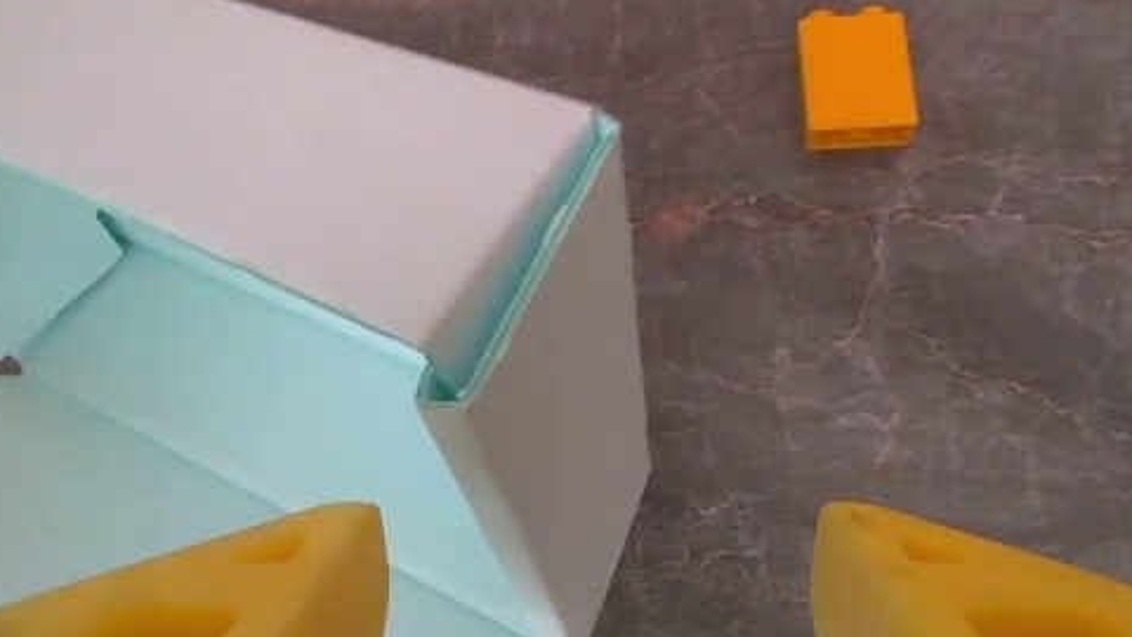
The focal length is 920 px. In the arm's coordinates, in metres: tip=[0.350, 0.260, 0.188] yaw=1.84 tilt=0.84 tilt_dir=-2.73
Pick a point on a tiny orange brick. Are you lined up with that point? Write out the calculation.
Tiny orange brick: at (857, 79)
Where the gripper would land if it went straight down: (697, 557)
Error right in the image ≈ 0.055 m
Error up in the image ≈ 0.134 m
Image right, in the arm's axes = (cos(yaw), sin(yaw)) = (cos(1.84), sin(1.84)) = (-0.266, 0.964)
Image up, in the arm's axes = (-sin(yaw), cos(yaw)) = (-0.964, -0.266)
Move = error right · image right + error up · image up = 0.055 · (-0.266, 0.964) + 0.134 · (-0.964, -0.266) = (-0.144, 0.017) m
New position = tip + move = (0.350, 0.260) + (-0.144, 0.017) = (0.206, 0.277) m
Distance to move = √((-0.144)² + 0.017²) = 0.145 m
Lined up (within 0.02 m)? 0.145 ≥ 0.02, so no
